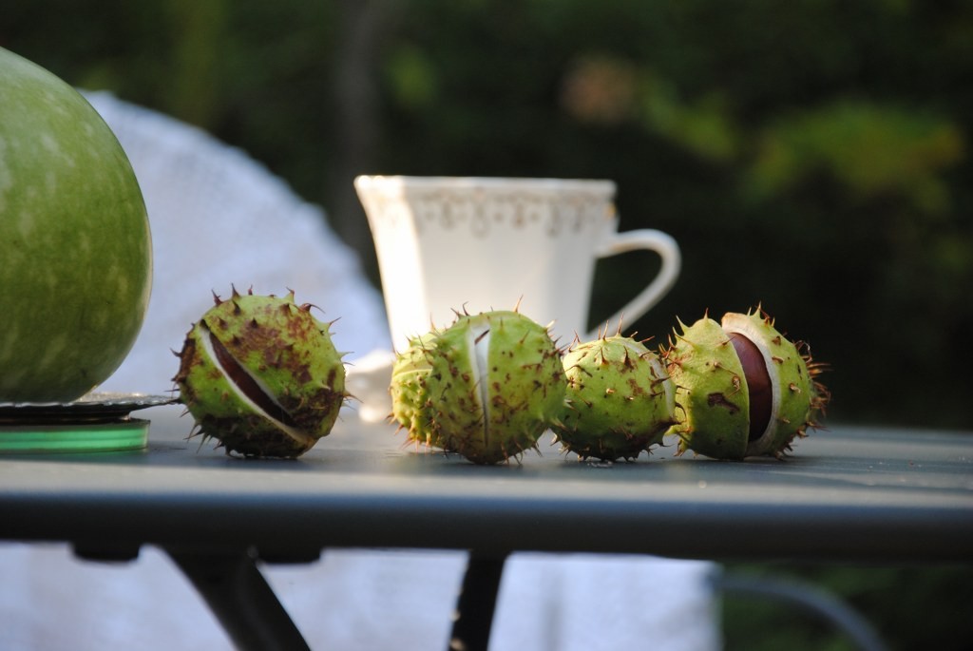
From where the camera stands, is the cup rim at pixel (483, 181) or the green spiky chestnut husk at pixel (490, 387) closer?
Closer: the green spiky chestnut husk

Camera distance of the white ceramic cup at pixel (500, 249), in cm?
Looks like 66.9 centimeters.

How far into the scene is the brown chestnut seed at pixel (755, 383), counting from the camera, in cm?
52.3 centimeters.

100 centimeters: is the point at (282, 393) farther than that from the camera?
No.

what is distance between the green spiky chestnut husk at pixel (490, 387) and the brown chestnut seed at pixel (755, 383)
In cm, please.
Somewhere around 8.1 centimeters.

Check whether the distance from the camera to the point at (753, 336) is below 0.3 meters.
No.

